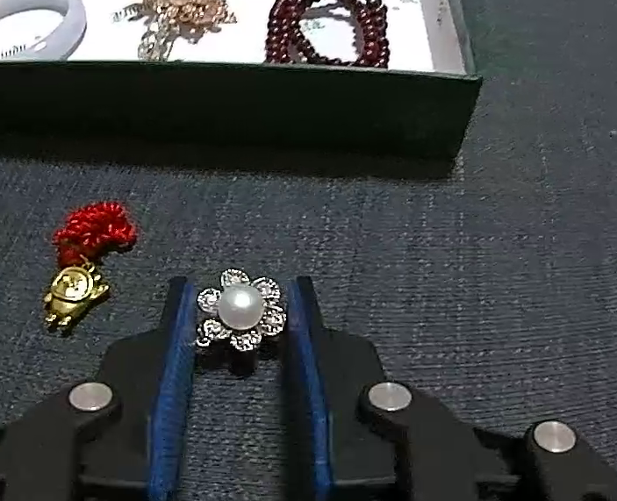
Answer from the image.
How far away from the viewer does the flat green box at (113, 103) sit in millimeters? Around 154mm.
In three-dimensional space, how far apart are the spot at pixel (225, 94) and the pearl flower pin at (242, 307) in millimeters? Around 63mm.
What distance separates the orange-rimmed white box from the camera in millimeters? Not in the image.
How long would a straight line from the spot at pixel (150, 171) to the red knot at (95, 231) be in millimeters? Around 32mm.
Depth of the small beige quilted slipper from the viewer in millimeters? Can't see any small beige quilted slipper.
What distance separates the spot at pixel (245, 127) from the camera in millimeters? Around 162mm.
